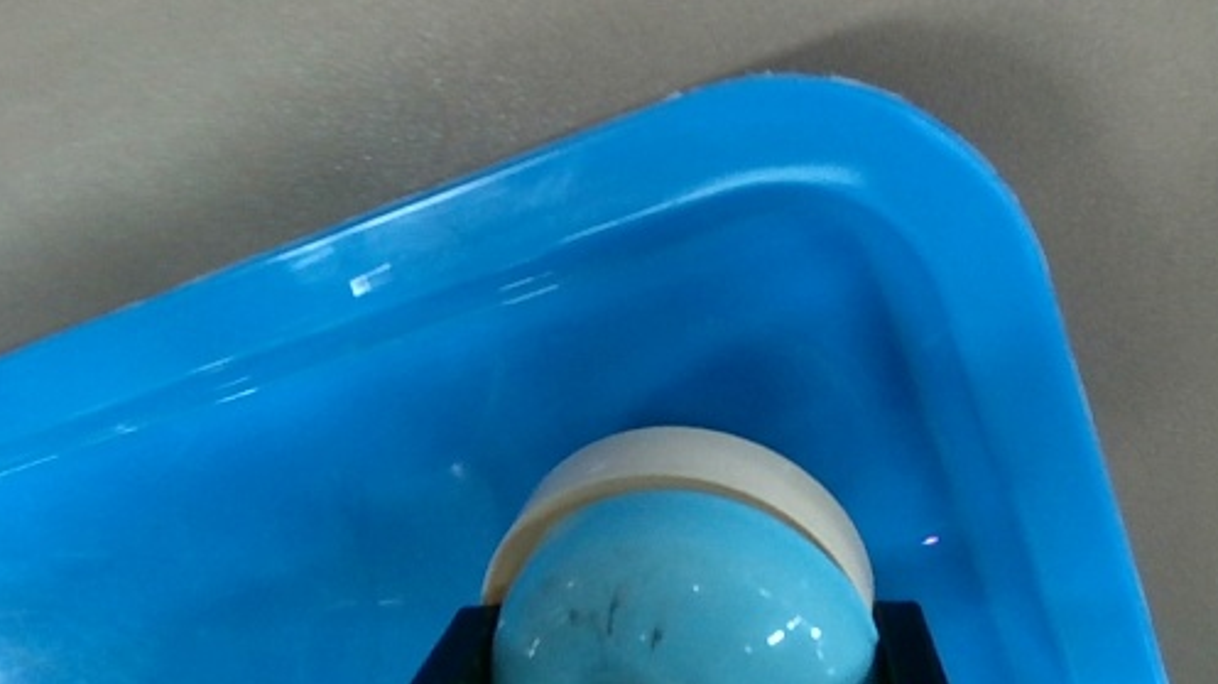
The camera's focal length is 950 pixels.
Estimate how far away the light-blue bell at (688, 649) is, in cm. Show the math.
Physical span ≈ 5.4 cm
Edges: (493, 669), (876, 630)
Apparent span = √((876 - 493)² + (669 - 630)²) = 385 px
Distance = focal length · physical span / apparent span = 950 · 5.4 / 385 = 13.3 cm
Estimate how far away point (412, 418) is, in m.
0.180
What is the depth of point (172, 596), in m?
0.202
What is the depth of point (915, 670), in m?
0.131
